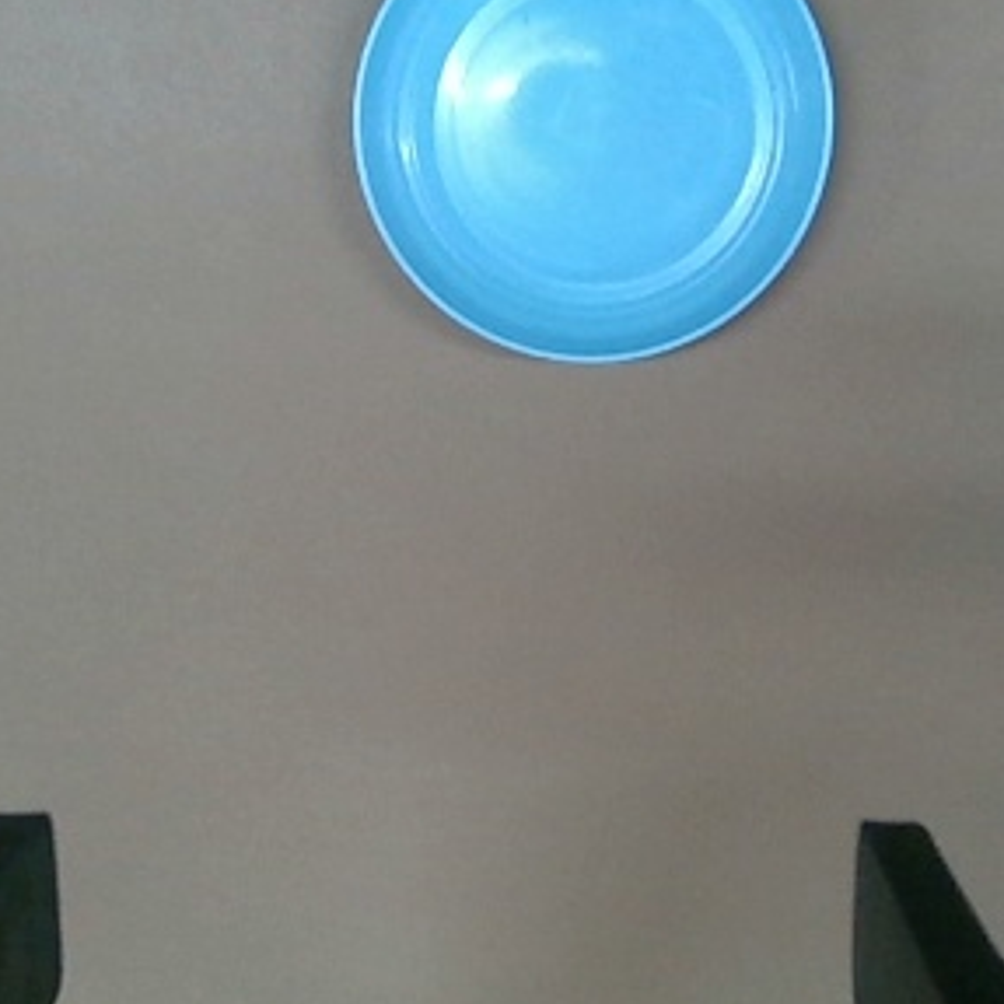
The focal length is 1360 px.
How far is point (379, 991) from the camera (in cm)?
66.3
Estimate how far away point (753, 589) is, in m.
0.623
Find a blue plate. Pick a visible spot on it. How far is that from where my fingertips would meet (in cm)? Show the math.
Where the fingertips would meet: pixel (454, 898), depth: about 16.4 cm
Blue plate: pixel (592, 75), depth: about 58.0 cm
Ahead = object depth - fingertip depth = 58.0 - 16.4 = 41.6 cm
Right of the fingertips: about 3.3 cm
Down from the fingertips: about -19.5 cm
Straight-line distance = sqrt(ahead^2 + right^2 + down^2) = sqrt(41.6^2 + 3.3^2 + (-19.5)^2) = 46.1 cm
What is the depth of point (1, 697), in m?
0.642
